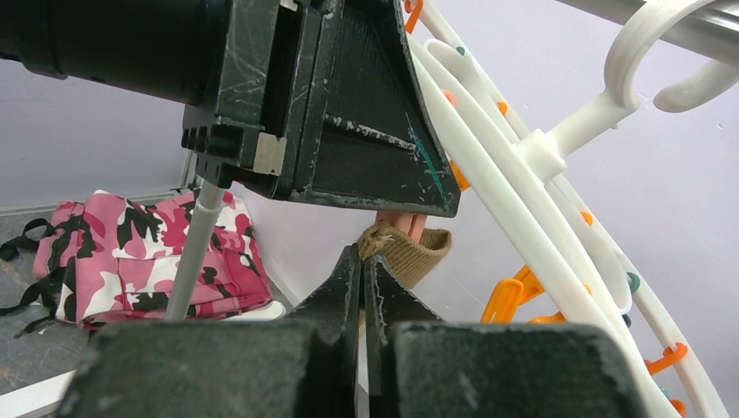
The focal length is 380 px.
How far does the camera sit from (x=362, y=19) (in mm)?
112

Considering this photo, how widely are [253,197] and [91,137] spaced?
0.970 feet

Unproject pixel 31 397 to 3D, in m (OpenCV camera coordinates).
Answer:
(-0.345, 0.193, 0.385)

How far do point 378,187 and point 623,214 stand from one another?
380 mm

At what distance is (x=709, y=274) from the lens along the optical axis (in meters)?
0.360

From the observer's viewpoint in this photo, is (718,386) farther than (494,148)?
Yes

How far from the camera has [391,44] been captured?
117 millimetres

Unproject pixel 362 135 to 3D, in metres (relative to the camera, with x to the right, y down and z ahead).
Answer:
(-0.002, -0.023, 0.115)

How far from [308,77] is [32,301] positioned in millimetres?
586

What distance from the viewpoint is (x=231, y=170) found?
9.4 centimetres

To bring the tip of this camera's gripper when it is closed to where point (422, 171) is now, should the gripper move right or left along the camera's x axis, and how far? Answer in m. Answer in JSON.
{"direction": "right", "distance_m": 0.022}

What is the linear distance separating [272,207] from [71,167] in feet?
1.180

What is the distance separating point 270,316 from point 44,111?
1.583 ft

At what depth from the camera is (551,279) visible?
13.9cm

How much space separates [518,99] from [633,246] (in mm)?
203

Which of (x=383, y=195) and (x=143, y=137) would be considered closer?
(x=383, y=195)

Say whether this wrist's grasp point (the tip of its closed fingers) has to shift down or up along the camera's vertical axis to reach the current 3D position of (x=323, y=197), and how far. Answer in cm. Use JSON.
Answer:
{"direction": "up", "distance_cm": 2.0}

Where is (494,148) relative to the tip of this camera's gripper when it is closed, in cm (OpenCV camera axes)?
(5.6, -4.3, 1.2)

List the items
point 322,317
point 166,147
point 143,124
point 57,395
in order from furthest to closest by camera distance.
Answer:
point 166,147
point 143,124
point 57,395
point 322,317

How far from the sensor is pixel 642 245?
38.8cm

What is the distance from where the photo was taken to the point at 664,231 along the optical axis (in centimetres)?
37.7

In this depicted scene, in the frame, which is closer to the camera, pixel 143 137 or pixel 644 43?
pixel 644 43

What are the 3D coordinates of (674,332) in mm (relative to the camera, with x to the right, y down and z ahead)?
(173, 69, 210)

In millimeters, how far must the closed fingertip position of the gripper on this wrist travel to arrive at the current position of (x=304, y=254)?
547

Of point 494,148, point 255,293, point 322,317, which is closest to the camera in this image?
point 322,317

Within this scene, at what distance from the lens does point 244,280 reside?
2.020 feet

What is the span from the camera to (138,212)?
0.633 meters
